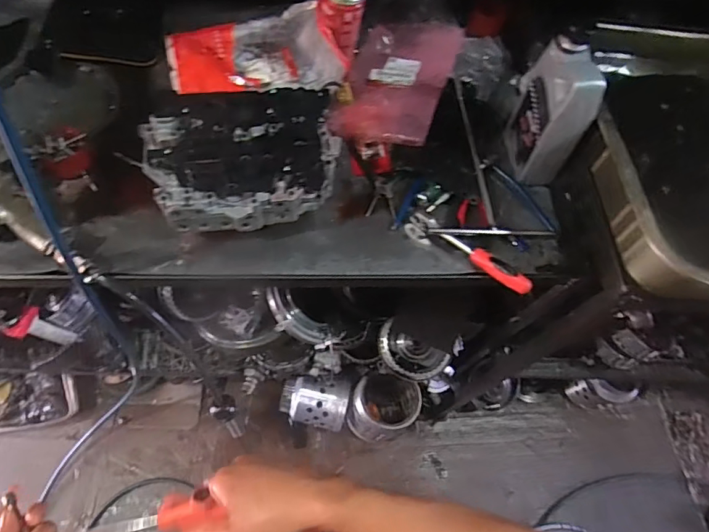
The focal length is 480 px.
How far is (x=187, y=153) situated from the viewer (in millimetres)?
628

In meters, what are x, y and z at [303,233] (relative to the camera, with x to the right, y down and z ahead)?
(-0.077, -0.049, 0.712)

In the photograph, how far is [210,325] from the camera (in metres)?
1.009

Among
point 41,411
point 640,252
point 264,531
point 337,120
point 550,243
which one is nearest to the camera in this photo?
point 264,531

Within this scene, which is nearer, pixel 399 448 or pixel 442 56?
pixel 442 56

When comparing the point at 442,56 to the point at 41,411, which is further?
the point at 41,411

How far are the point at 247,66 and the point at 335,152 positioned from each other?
35.0cm

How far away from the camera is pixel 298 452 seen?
131.7cm

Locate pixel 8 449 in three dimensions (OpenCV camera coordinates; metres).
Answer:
(-0.892, 0.472, 1.207)

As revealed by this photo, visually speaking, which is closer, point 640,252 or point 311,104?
point 640,252

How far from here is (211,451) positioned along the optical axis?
1.264 metres

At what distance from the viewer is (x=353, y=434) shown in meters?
1.307

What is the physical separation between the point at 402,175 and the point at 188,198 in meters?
0.341

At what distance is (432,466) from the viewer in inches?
51.59

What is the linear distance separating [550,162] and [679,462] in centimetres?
105.7

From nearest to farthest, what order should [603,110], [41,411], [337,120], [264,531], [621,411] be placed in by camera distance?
1. [264,531]
2. [603,110]
3. [337,120]
4. [41,411]
5. [621,411]

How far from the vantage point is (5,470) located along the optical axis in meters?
1.197

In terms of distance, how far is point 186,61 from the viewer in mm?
845

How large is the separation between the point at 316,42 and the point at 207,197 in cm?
40.7

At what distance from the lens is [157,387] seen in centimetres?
130.2

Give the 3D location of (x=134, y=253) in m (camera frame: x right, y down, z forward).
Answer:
(-0.322, -0.018, 0.688)

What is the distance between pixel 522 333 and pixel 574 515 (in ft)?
2.213

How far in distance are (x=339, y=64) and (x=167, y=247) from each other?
15.77 inches
